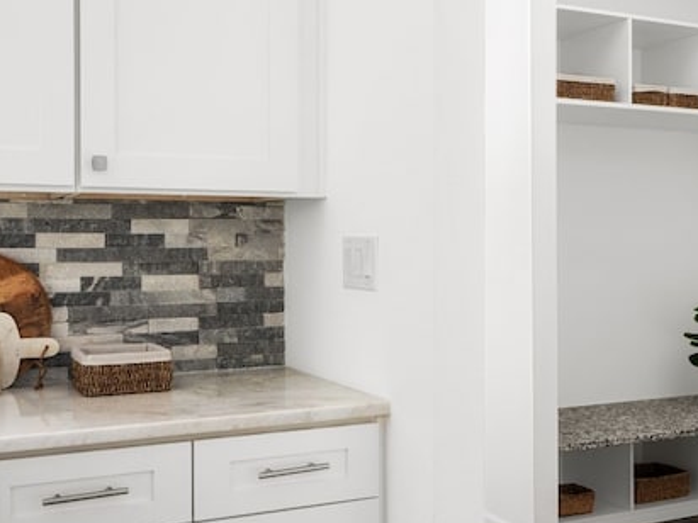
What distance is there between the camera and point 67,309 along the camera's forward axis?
2.22 metres

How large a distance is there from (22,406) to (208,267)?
67 cm

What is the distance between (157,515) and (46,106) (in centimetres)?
90

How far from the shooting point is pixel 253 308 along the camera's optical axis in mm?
2444

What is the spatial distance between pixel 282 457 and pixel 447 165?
0.70 m

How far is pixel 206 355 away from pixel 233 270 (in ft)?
0.80

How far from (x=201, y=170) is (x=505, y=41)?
1.86 metres

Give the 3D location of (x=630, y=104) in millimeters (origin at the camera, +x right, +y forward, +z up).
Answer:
(1227, 3759, 684)

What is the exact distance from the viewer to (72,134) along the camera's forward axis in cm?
191

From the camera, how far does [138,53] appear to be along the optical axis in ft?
6.44

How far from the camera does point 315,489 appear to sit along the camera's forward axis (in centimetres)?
186

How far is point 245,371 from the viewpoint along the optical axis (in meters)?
2.41

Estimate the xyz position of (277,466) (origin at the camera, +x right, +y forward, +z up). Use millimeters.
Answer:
(-149, 1820, -425)

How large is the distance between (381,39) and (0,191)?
907 mm

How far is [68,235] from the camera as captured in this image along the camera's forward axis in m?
2.22

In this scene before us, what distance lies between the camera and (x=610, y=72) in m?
3.83

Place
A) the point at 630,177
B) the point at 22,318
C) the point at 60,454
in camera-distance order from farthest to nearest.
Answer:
the point at 630,177, the point at 22,318, the point at 60,454

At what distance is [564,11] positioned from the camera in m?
3.60

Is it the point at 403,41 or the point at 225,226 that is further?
the point at 225,226

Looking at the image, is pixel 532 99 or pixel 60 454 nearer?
pixel 60 454

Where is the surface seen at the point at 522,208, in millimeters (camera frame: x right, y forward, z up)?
(682, 3413, 212)

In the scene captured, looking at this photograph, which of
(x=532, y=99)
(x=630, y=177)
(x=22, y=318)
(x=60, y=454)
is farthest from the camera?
(x=630, y=177)
